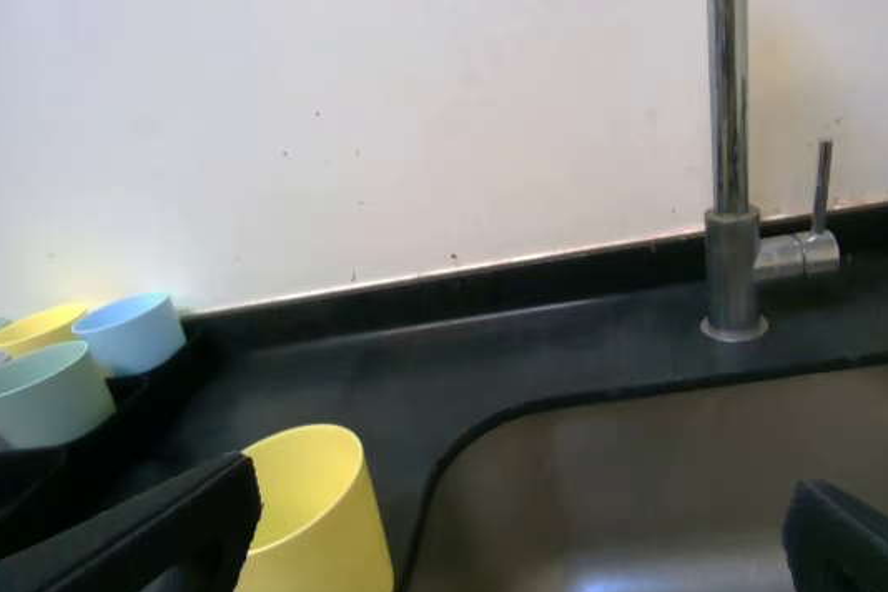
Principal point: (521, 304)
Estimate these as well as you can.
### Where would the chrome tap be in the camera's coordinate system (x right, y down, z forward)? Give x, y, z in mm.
(164, -32, 394)

